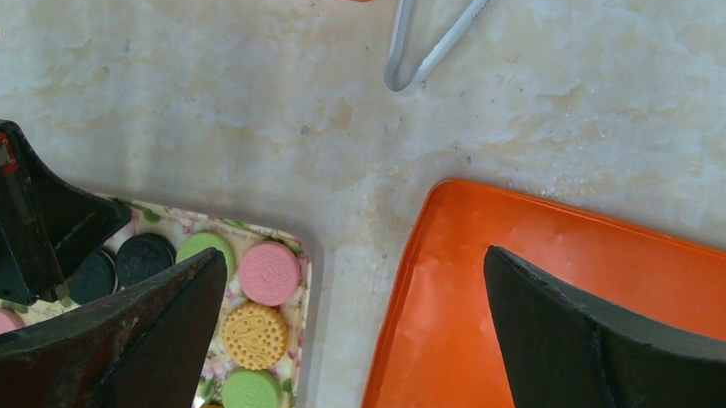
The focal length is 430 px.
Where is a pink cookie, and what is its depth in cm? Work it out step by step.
Location: (270, 273)
Opposite edges: (253, 300), (285, 246)
Span in pixels = sqrt((285 - 253)^2 + (300 - 246)^2) = 63 px
Physical span ≈ 4.6 cm
Depth = focal length * physical span / span in pixels = 430 * 4.6 / 63 = 31.4 cm
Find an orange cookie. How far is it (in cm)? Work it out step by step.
Location: (255, 330)
Opposite edges: (223, 329), (286, 343)
Span in pixels = sqrt((286 - 223)^2 + (343 - 329)^2) = 65 px
Physical span ≈ 4.8 cm
Depth = focal length * physical span / span in pixels = 430 * 4.8 / 65 = 31.8 cm
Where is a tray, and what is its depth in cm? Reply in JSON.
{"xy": [714, 293], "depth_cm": 25.0}
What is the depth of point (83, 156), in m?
0.336
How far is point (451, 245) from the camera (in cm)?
28.1
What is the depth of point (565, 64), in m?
0.260
